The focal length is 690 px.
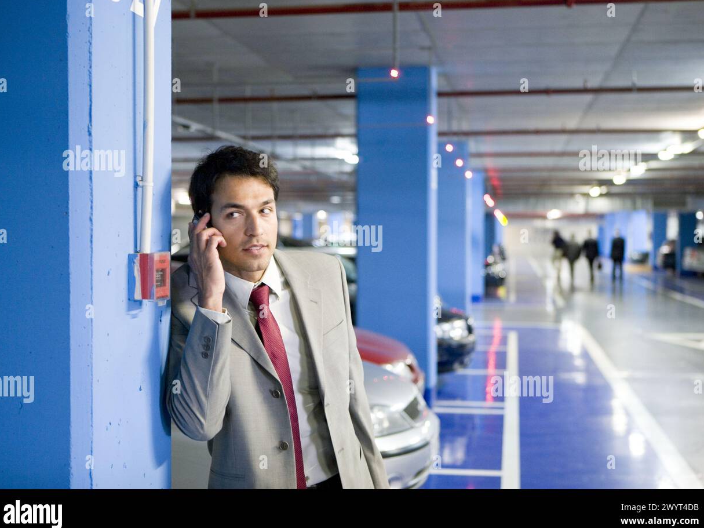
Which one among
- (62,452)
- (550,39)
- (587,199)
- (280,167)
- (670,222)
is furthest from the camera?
(670,222)

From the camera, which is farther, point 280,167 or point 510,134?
point 280,167

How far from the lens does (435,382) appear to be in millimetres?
8580

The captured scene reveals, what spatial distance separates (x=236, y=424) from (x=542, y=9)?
18.0 ft

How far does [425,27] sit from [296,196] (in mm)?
25836

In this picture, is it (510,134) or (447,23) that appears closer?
(447,23)

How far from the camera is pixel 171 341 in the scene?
1974 millimetres

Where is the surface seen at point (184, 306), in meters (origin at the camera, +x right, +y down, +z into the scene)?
(-0.46, 0.12, 1.92)

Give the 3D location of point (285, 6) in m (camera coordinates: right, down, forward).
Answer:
(-0.59, -2.29, 6.17)

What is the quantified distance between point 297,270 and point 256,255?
0.20m

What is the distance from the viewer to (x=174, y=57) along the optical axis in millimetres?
8239

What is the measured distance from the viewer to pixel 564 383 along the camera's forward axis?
28.3 feet

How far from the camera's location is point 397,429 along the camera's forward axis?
4.01m

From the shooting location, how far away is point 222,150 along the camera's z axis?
1.93 meters

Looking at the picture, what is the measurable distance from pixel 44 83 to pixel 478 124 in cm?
1255

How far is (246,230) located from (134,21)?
619mm

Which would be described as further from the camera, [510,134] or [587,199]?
[587,199]

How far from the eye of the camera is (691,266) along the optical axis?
28721 mm

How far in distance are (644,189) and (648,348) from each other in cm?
1952

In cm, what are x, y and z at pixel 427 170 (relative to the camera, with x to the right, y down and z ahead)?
(89, -110, 816)

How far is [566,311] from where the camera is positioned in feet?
52.6

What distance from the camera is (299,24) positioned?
6674 millimetres

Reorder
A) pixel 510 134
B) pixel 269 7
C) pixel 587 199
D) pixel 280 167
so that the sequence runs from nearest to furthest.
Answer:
1. pixel 269 7
2. pixel 510 134
3. pixel 280 167
4. pixel 587 199
